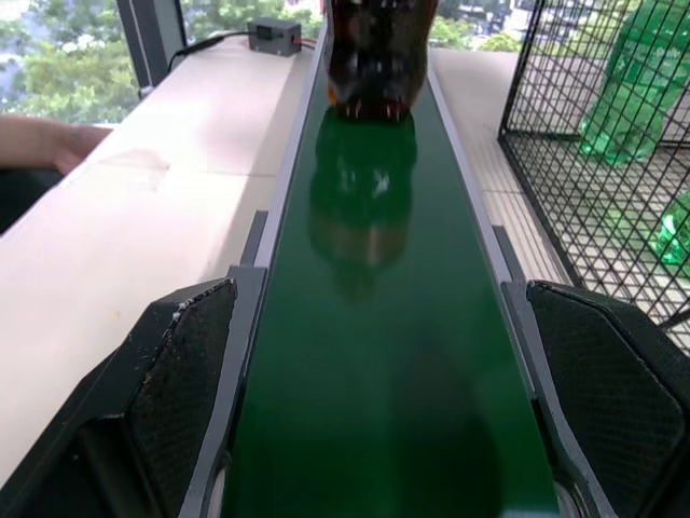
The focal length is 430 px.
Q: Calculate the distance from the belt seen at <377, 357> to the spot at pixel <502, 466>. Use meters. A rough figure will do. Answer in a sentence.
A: The belt seen at <377, 357> and the spot at pixel <502, 466> are 0.04 m apart.
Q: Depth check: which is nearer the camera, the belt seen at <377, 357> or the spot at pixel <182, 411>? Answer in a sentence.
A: Of the belt seen at <377, 357> and the spot at pixel <182, 411>, the camera is closer to the spot at pixel <182, 411>.
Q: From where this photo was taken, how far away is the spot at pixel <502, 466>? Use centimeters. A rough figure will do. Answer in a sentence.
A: The distance between the lens and the spot at pixel <502, 466> is 10 cm.
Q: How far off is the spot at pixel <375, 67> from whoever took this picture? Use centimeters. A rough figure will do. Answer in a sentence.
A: The estimated depth of the spot at pixel <375, 67> from the camera is 23 cm.
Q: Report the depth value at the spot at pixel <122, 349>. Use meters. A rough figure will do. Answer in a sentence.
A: The camera is separated from the spot at pixel <122, 349> by 0.06 m.
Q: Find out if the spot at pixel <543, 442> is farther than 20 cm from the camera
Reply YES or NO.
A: NO
